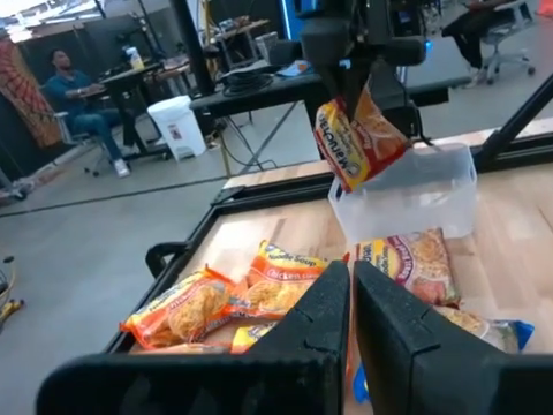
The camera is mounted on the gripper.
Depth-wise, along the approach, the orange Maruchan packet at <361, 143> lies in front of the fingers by 40 cm.
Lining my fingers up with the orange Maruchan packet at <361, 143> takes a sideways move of 5 cm right.
